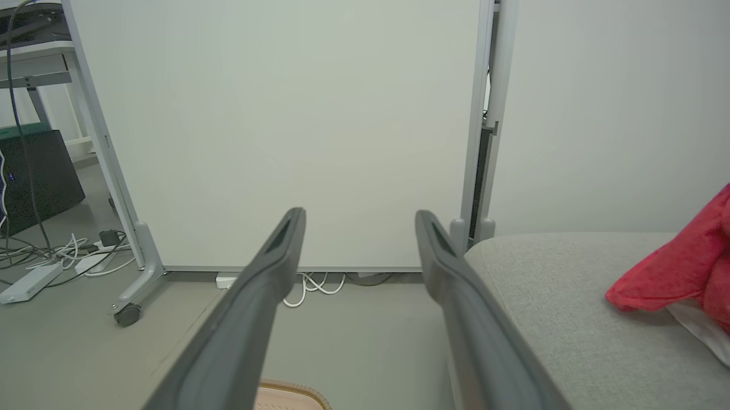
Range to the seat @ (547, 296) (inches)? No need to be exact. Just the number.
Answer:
13
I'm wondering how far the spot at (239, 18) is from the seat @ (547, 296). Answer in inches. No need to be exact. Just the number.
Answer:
31
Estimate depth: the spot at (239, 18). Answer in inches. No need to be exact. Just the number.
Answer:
24
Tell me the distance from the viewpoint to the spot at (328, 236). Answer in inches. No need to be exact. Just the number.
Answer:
32
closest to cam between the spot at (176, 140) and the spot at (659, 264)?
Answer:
spot at (659, 264)
